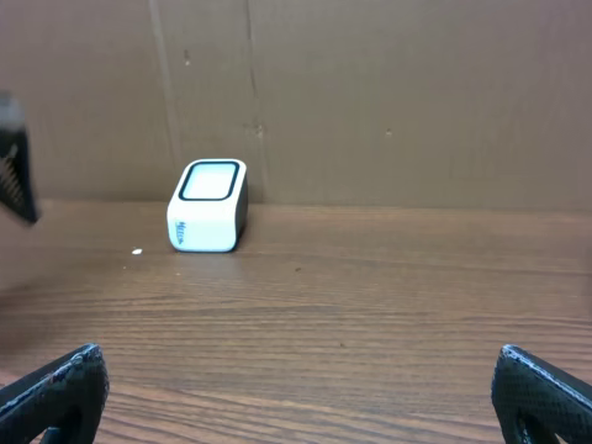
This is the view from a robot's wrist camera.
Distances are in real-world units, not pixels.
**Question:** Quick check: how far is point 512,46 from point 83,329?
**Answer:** 60.3 cm.

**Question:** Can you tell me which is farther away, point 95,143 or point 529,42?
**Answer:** Point 95,143.

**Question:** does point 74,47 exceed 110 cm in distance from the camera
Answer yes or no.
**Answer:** No.

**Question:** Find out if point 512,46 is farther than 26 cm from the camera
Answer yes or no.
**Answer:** Yes.

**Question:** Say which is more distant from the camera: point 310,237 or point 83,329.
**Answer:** Point 310,237.

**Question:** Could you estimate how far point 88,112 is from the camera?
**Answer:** 65.6 cm.

